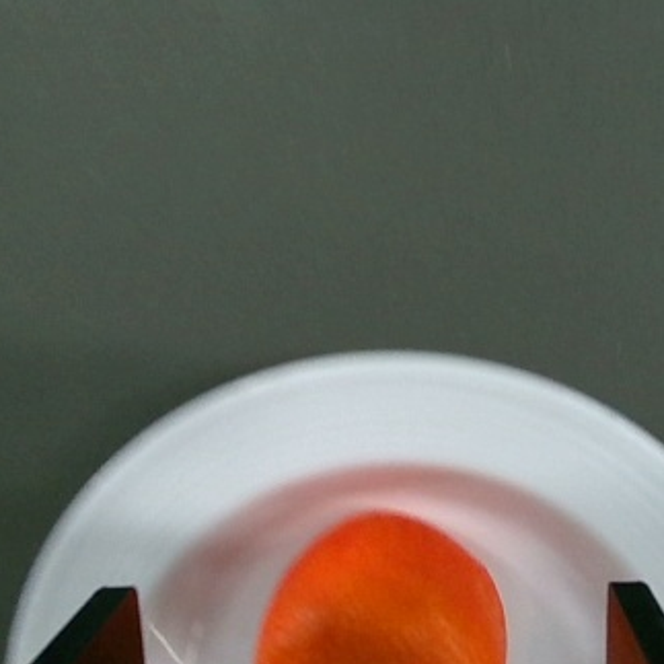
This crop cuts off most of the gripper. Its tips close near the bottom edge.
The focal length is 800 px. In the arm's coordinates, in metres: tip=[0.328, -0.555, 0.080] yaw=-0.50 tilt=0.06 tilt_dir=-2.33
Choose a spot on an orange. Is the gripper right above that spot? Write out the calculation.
Orange: at (383, 644)
Going straight down, the gripper lands at: (390, 548)
Error right in the image ≈ -0.001 m
Error up in the image ≈ -0.015 m
Image right, in the arm's axes = (cos(yaw), sin(yaw)) = (cos(-0.50), sin(-0.50)) = (0.878, -0.479)
Image up, in the arm's axes = (-sin(yaw), cos(yaw)) = (0.479, 0.878)
Move = error right · image right + error up · image up = -0.001 · (0.878, -0.479) + (-0.015) · (0.479, 0.878) = (-0.008, -0.013) m
New position = tip + move = (0.328, -0.555) + (-0.008, -0.013) = (0.320, -0.568) m
Length of the move = √((-0.008)² + (-0.013)²) = 0.015 m
Lined up (within 0.02 m)? 0.015 < 0.02, so yes
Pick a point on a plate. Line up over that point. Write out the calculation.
Plate: at (551, 486)
Going straight down, the gripper lands at: (390, 548)
Error right in the image ≈ 0.044 m
Error up in the image ≈ 0.009 m
Image right, in the arm's axes = (cos(yaw), sin(yaw)) = (cos(-0.50), sin(-0.50)) = (0.878, -0.479)
Image up, in the arm's axes = (-sin(yaw), cos(yaw)) = (0.479, 0.878)
Move = error right · image right + error up · image up = 0.044 · (0.878, -0.479) + 0.009 · (0.479, 0.878) = (0.043, -0.013) m
New position = tip + move = (0.328, -0.555) + (0.043, -0.013) = (0.371, -0.568) m
Length of the move = √(0.043² + (-0.013)²) = 0.045 m
Lined up before moving (within 0.02 m)? 0.045 ≥ 0.02, so no
